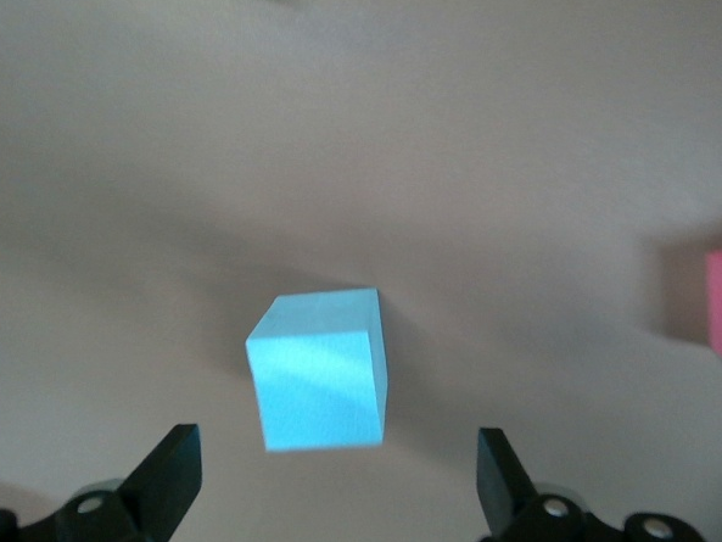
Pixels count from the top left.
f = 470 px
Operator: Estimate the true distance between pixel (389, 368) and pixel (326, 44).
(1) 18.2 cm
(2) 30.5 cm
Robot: 1
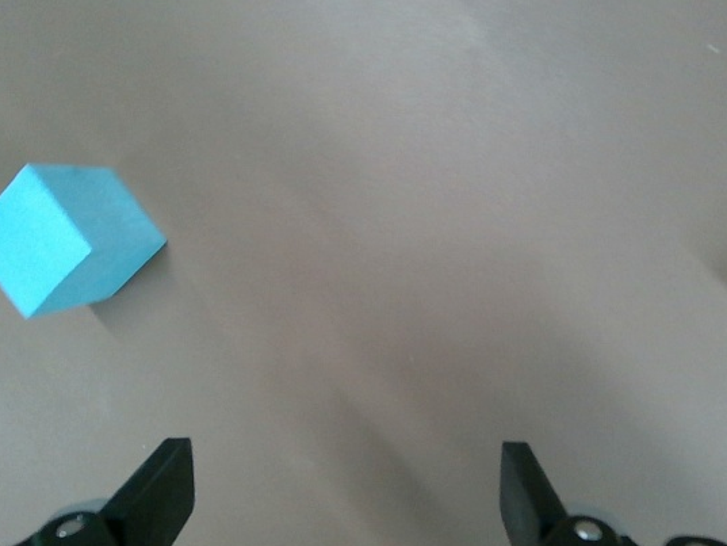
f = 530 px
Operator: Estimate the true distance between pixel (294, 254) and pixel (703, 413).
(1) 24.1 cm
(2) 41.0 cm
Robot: 1
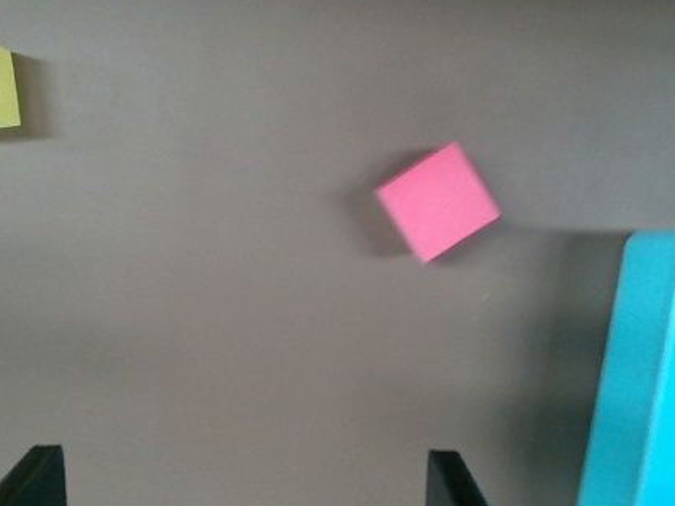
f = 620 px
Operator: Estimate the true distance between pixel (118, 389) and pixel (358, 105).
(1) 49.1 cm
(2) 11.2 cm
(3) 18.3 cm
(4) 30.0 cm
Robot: 4
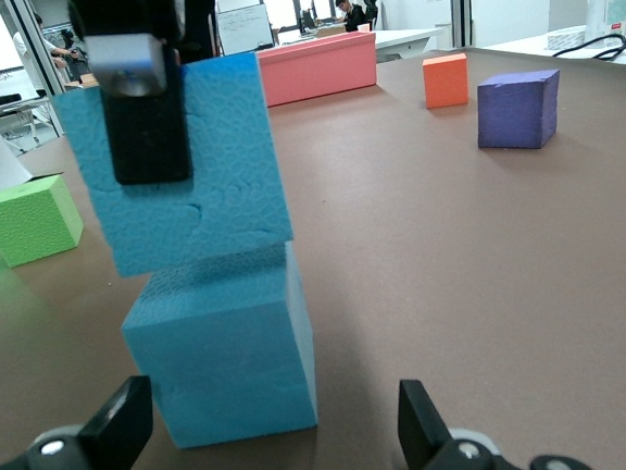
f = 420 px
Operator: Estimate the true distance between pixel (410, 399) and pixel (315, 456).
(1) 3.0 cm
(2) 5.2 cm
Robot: 2
